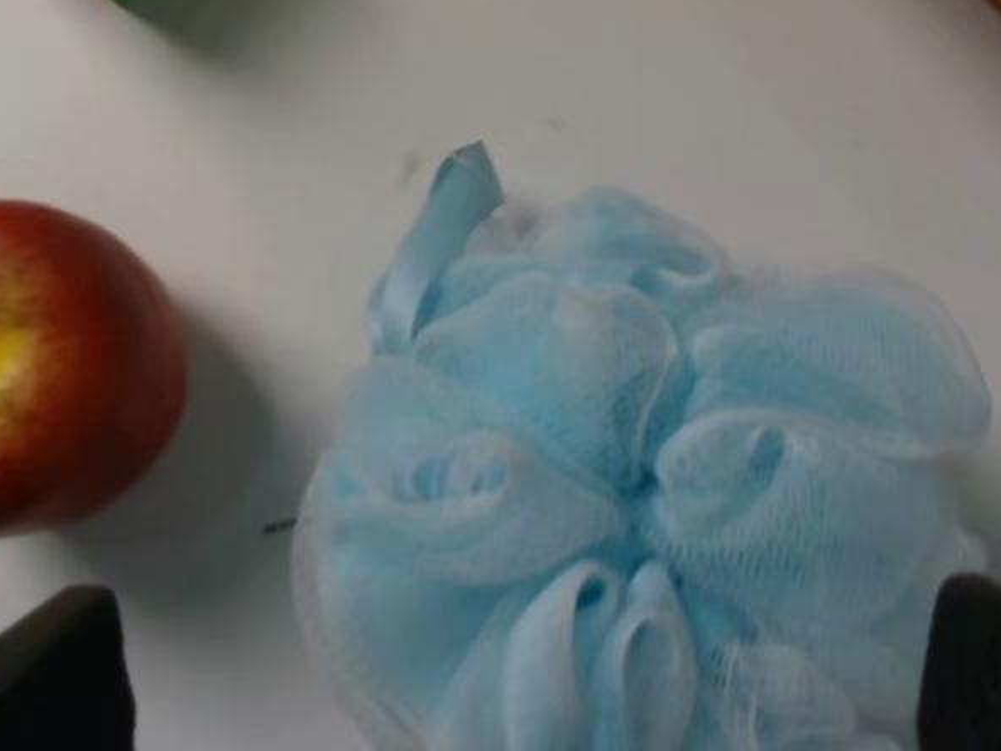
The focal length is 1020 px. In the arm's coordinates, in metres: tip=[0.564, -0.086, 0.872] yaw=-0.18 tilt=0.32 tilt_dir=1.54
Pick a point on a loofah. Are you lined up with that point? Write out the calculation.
Loofah: at (629, 499)
Spot straight below the gripper: (532, 515)
Gap right in the image ≈ 0.016 m
Gap up in the image ≈ 0.001 m
Image right, in the arm's axes = (cos(yaw), sin(yaw)) = (cos(-0.18), sin(-0.18)) = (0.984, -0.179)
Image up, in the arm's axes = (-sin(yaw), cos(yaw)) = (0.179, 0.984)
Move = gap right × image right + gap up × image up = 0.016 × (0.984, -0.179) + 0.001 × (0.179, 0.984) = (0.016, -0.002) m
New position = tip + move = (0.564, -0.086) + (0.016, -0.002) = (0.580, -0.088) m
Distance to move = √(0.016² + (-0.002)²) = 0.016 m
Lined up (within 0.02 m)? 0.016 < 0.02, so yes
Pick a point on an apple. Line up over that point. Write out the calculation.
Apple: at (46, 362)
Spot straight below the gripper: (532, 515)
Gap right in the image ≈ -0.100 m
Gap up in the image ≈ 0.024 m
Image right, in the arm's axes = (cos(yaw), sin(yaw)) = (cos(-0.18), sin(-0.18)) = (0.984, -0.179)
Image up, in the arm's axes = (-sin(yaw), cos(yaw)) = (0.179, 0.984)
Move = gap right × image right + gap up × image up = -0.100 × (0.984, -0.179) + 0.024 × (0.179, 0.984) = (-0.094, 0.042) m
New position = tip + move = (0.564, -0.086) + (-0.094, 0.042) = (0.470, -0.044) m
Distance to move = √((-0.094)² + 0.042²) = 0.103 m
Lined up to begin with (within 0.02 m)? 0.103 ≥ 0.02, so no
